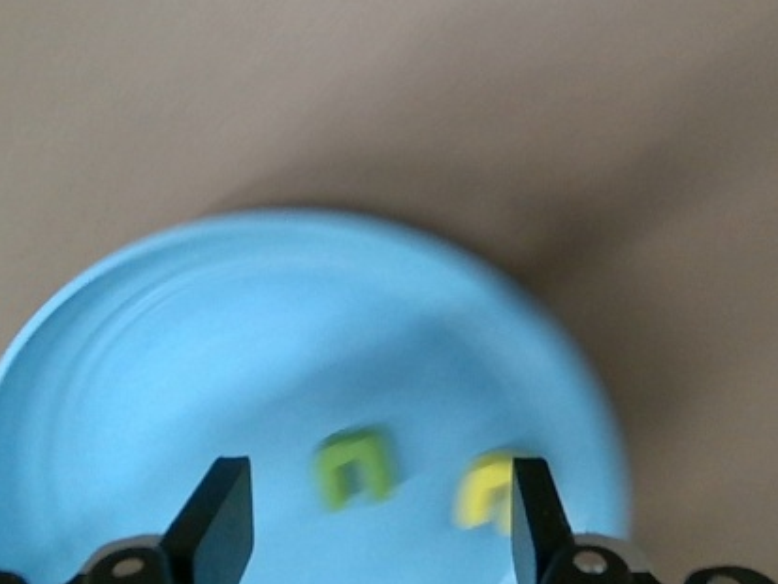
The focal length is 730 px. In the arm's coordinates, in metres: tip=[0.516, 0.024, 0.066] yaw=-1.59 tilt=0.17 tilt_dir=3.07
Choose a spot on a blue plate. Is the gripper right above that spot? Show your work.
Blue plate: pixel (341, 349)
Spot straight below the gripper: (394, 361)
Offset right in the image ~ -0.017 m
Offset up in the image ~ 0.004 m
Image right, in the arm's axes = (cos(yaw), sin(yaw)) = (cos(-1.59), sin(-1.59)) = (-0.019, -1.000)
Image up, in the arm's axes = (-sin(yaw), cos(yaw)) = (1.000, -0.019)
Move = offset right * image right + offset up * image up = -0.017 * (-0.019, -1.000) + 0.004 * (1.000, -0.019) = (0.004, 0.017) m
Goal = tip + move = (0.516, 0.024) + (0.004, 0.017) = (0.520, 0.041) m
Length of the move = sqrt(0.004**2 + 0.017**2) = 0.017 m
Lined up (within 0.02 m)? 0.017 < 0.02, so yes
